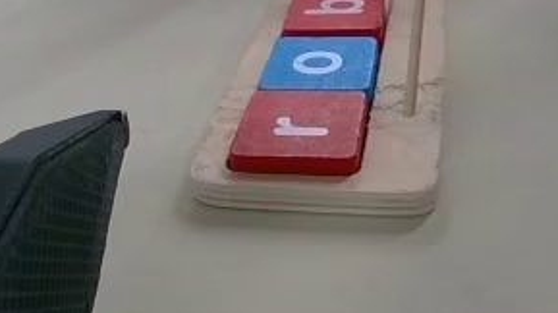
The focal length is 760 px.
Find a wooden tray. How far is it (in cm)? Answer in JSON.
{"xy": [396, 178], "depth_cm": 17.4}
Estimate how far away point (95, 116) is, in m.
0.095
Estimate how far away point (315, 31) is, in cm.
23.5
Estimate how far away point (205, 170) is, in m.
0.183
